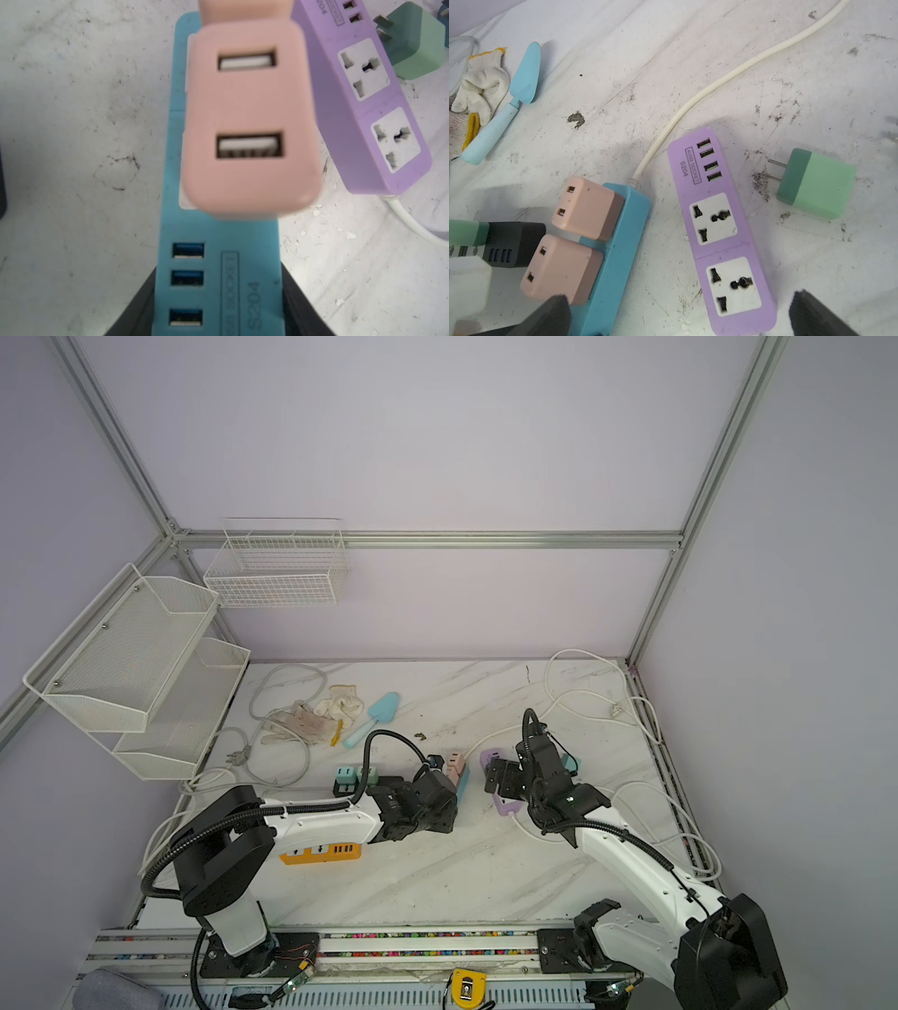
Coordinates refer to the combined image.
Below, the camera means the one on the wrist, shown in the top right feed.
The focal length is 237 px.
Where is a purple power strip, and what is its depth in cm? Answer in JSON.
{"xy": [723, 236], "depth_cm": 19.0}
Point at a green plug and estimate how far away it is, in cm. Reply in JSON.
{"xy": [818, 186], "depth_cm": 17.8}
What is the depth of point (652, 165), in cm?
26.6
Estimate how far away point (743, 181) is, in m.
0.226
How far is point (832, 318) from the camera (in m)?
0.074
